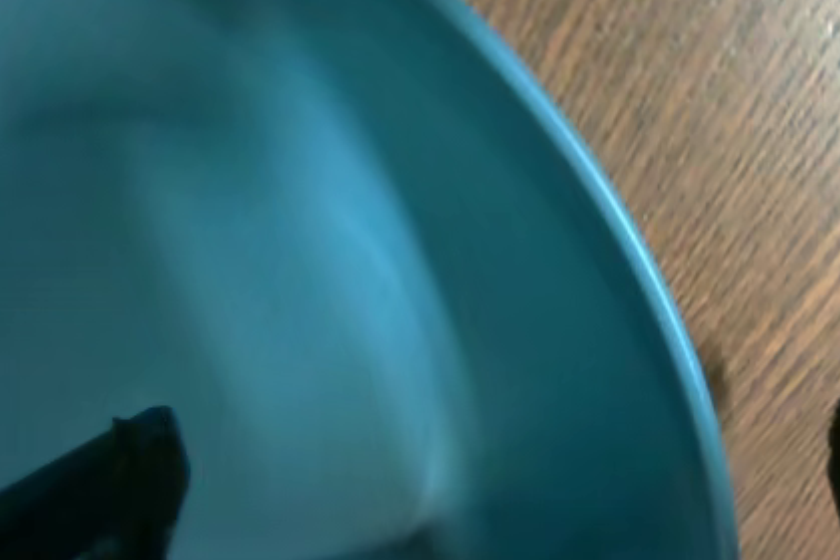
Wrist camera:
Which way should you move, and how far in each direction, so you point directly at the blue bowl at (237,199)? left: 4.7 cm / up: 2.2 cm
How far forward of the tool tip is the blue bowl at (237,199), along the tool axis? about 3.8 cm
